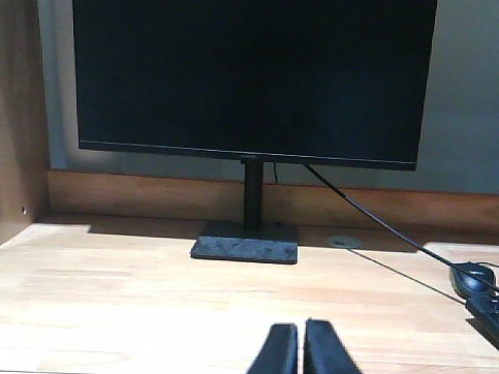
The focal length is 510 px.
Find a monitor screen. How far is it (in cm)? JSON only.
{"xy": [249, 78], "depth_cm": 79.9}
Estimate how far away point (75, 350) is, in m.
0.569
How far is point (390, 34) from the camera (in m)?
0.770
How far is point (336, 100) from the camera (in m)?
0.797
